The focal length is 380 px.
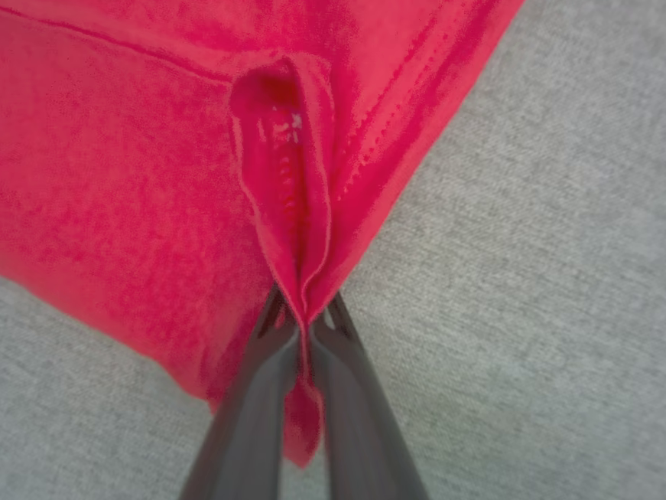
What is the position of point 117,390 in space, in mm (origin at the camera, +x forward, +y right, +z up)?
(106, -65, -43)

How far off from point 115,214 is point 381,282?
0.255ft

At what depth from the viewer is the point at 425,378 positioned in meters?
0.109

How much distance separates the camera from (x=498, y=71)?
10.8cm

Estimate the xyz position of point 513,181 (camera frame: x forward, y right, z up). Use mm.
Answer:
(108, 49, 19)

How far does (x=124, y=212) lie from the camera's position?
0.101 meters

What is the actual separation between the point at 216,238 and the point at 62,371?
2.53 inches

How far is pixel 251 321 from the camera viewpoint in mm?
102

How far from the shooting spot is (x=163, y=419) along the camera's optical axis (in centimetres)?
10.8

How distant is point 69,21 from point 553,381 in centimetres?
16.9

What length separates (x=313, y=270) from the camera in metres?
0.092

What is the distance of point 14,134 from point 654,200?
0.598ft

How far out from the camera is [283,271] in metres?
0.092

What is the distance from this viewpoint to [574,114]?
0.109m

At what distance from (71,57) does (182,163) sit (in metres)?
0.045

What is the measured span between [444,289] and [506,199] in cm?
3.0

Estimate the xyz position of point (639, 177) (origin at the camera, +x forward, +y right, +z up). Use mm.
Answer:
(110, 84, 20)

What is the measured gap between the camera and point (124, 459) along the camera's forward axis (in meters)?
0.109
